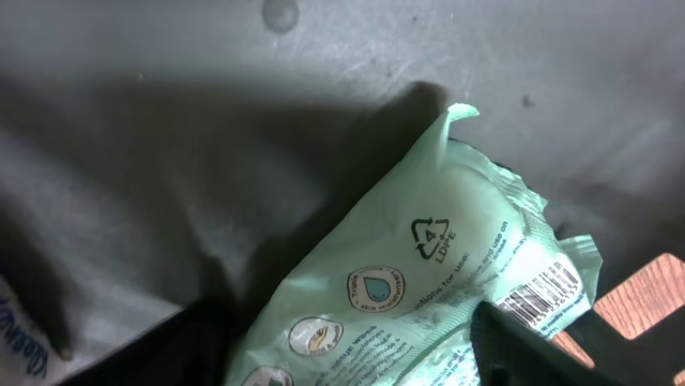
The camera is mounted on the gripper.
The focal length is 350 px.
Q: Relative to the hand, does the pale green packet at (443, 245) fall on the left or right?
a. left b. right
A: b
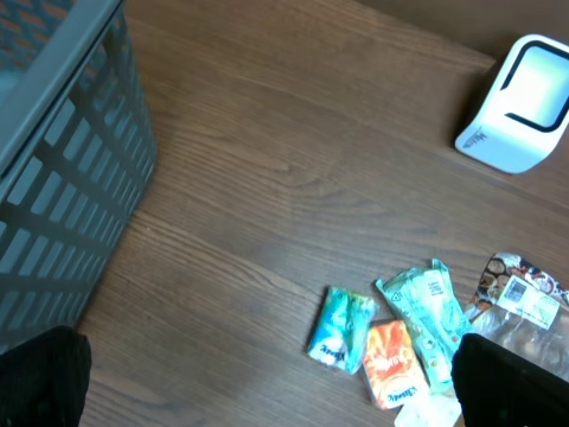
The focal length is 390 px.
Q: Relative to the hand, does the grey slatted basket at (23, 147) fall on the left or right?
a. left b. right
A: a
